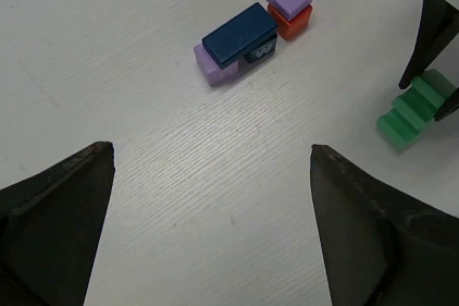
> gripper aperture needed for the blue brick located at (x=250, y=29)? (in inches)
~1.3 inches
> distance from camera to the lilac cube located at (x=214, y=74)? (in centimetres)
~37.3 centimetres
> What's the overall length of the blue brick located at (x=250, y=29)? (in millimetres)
~61 millimetres
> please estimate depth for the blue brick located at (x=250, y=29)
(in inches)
~14.2 inches
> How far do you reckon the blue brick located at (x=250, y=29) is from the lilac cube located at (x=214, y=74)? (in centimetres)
~4.9 centimetres
